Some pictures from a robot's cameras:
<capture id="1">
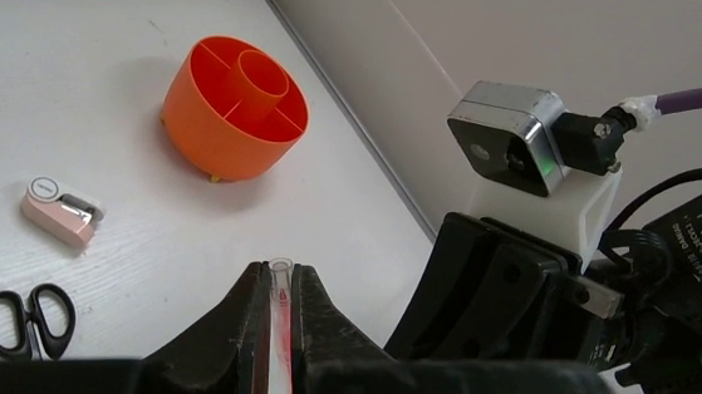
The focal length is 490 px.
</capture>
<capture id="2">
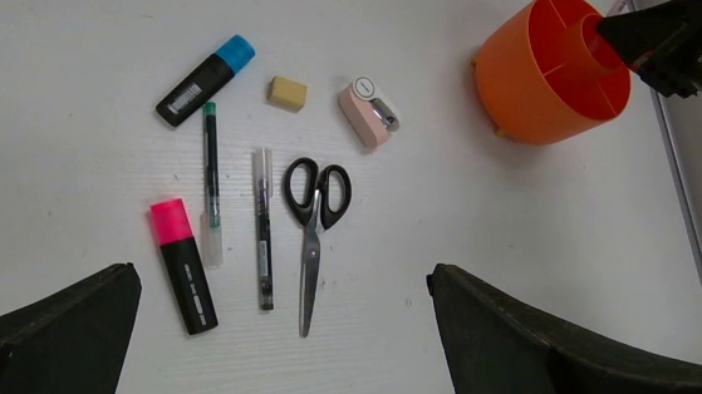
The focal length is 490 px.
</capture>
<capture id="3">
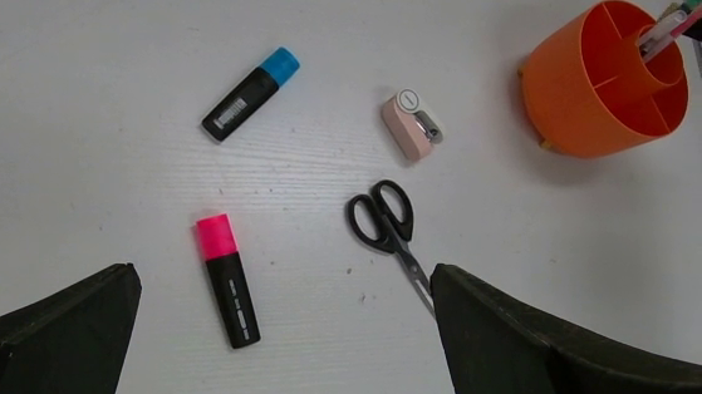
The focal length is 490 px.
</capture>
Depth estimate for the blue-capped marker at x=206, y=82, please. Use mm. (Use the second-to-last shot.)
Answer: The depth of the blue-capped marker at x=206, y=82 is 416 mm.
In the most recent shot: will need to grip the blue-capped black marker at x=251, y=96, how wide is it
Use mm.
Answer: The real width of the blue-capped black marker at x=251, y=96 is roughly 26 mm.
